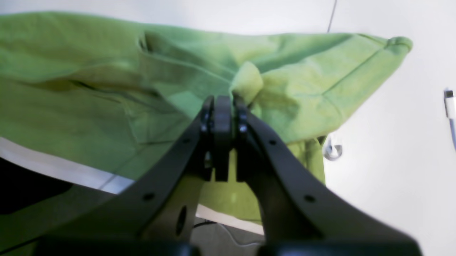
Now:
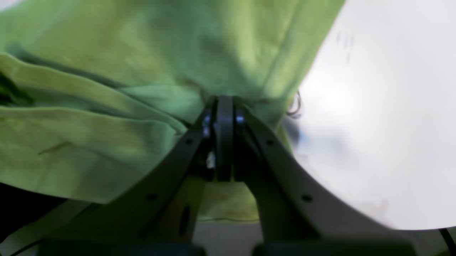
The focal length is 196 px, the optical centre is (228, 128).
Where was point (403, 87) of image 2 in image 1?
[363, 164]
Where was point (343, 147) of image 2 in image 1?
hidden
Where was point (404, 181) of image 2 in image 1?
hidden
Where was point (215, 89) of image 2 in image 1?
hidden
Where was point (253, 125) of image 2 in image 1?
on the gripper
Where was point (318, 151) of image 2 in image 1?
hidden
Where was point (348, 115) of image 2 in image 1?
[331, 174]
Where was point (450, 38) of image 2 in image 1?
[388, 143]
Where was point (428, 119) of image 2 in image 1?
[375, 186]
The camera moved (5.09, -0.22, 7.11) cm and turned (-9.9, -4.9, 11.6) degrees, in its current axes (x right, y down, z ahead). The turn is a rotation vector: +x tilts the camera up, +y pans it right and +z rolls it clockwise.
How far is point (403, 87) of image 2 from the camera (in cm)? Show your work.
In image 1: (363, 164)
Lens distortion: small
Without the rotation = (363, 164) rotated by (9.9, 4.9, -11.6) degrees = (390, 100)
Parallax in x = 390 - 403 = -13 px
Pixels from centre = 390 - 228 = 162 px
Depth = (focal length * move right - pixels from centre * move ahead) / parallax = (196 * 5.09 - 162 * 7.11) / (-13) = (997.64 - 1151.82) / (-13) = -154.18 / (-13) = 11.9 cm
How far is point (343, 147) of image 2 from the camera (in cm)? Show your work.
In image 1: hidden, so can't triangulate
Depth ≈ 12.5 cm
